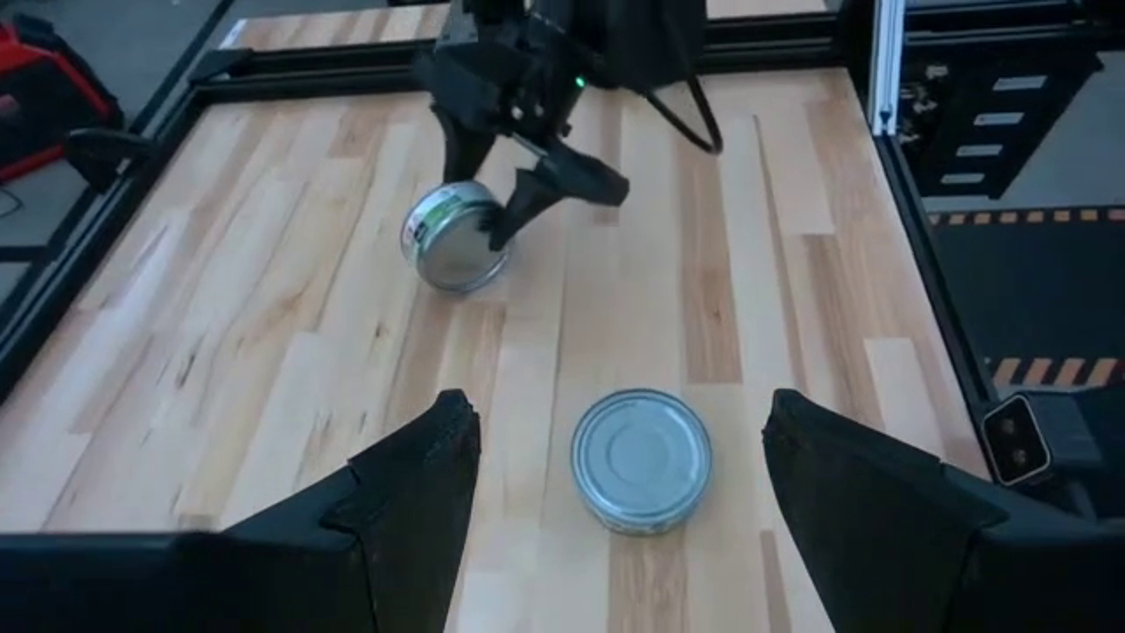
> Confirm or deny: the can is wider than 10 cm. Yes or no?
No
